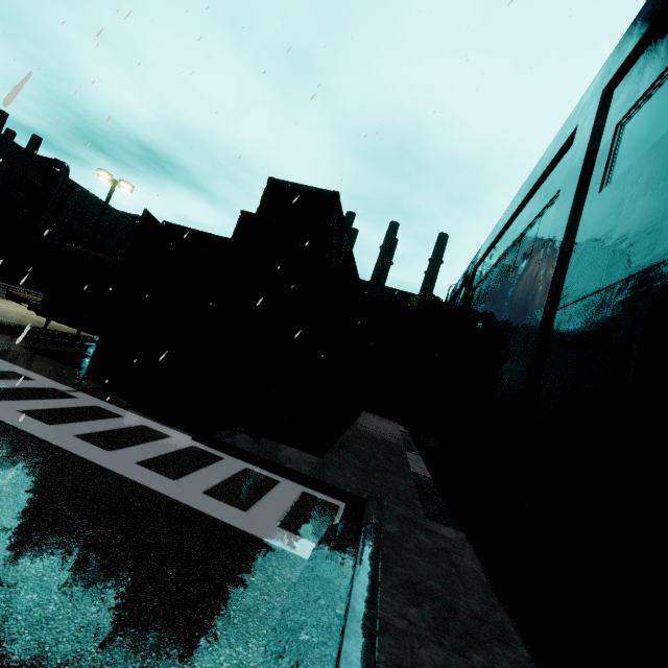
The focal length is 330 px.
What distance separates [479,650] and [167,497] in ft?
15.0

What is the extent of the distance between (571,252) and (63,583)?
29.9 feet

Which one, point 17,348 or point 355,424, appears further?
point 355,424

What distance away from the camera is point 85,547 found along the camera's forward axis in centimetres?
367

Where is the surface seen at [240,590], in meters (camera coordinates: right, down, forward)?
(-1.06, 2.91, 3.79)

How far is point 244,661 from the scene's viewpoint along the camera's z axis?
297 cm

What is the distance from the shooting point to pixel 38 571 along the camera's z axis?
3.18 m

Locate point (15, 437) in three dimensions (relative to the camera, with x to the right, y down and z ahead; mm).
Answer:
(-5247, 1709, 5496)

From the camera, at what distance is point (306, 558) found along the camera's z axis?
4.81 meters

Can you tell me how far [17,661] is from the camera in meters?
2.41

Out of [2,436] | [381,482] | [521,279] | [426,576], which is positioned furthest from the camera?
[521,279]

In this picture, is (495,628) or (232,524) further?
(232,524)

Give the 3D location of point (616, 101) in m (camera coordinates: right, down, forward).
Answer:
(5.79, -4.76, 6.84)

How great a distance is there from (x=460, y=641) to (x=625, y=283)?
5022 mm

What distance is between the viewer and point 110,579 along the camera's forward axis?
336 centimetres

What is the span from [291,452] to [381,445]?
6.65 m

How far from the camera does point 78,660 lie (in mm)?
2545

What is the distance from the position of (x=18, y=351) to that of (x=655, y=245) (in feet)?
53.5

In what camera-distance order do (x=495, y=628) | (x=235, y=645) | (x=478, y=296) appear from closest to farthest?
(x=235, y=645), (x=495, y=628), (x=478, y=296)

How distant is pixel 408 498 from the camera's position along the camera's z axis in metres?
8.34

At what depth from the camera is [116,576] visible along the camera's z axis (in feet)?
11.2

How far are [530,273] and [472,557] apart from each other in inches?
271

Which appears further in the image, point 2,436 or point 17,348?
point 17,348
